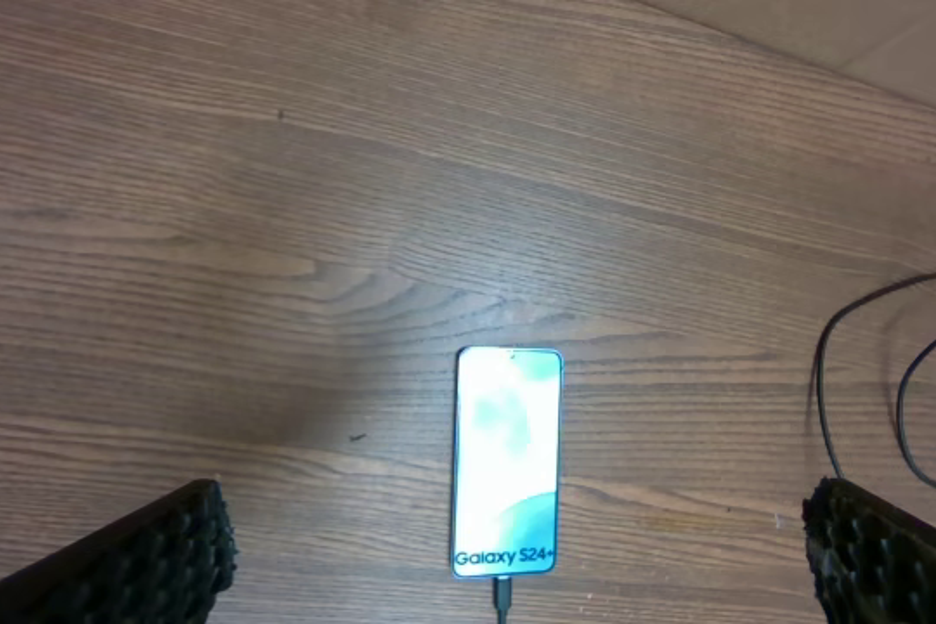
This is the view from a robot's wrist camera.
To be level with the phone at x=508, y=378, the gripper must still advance 10.3 inches.
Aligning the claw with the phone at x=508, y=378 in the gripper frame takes 0.2 inches right and 5.6 inches down.
